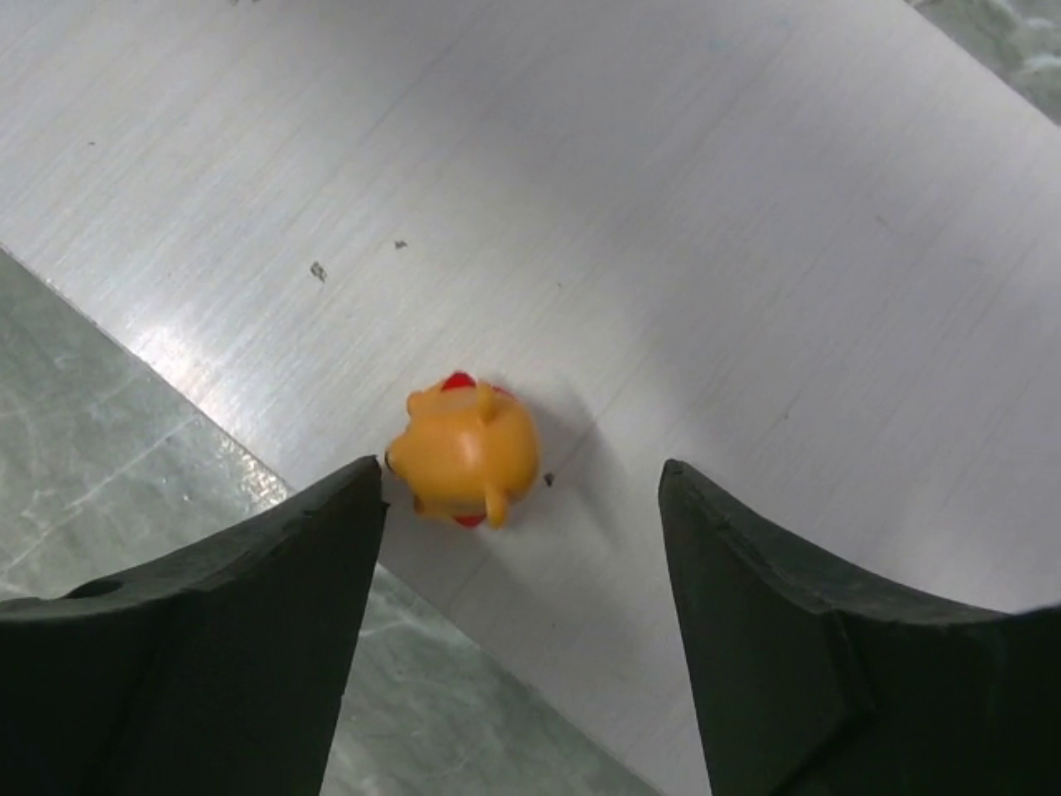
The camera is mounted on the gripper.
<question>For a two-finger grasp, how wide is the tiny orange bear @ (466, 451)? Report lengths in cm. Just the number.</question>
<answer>3.0</answer>
